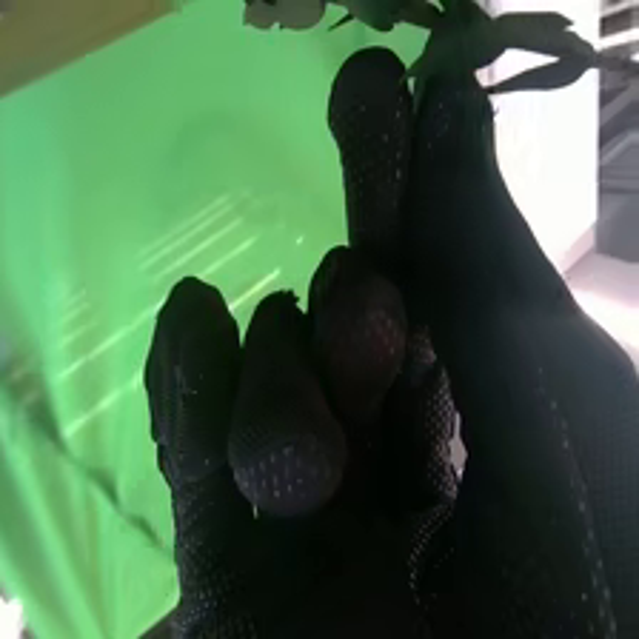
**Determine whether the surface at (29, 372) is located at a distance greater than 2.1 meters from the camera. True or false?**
False

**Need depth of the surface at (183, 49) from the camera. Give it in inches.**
Depth: 38.6 inches.

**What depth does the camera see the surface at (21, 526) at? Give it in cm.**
114.4 centimeters or so.

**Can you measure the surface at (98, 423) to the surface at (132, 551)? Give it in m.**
Just about 0.337 meters.

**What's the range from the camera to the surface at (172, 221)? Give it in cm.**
The surface at (172, 221) sits about 108.7 centimeters away.

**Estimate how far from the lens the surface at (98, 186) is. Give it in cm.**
100.1 centimeters from the camera.

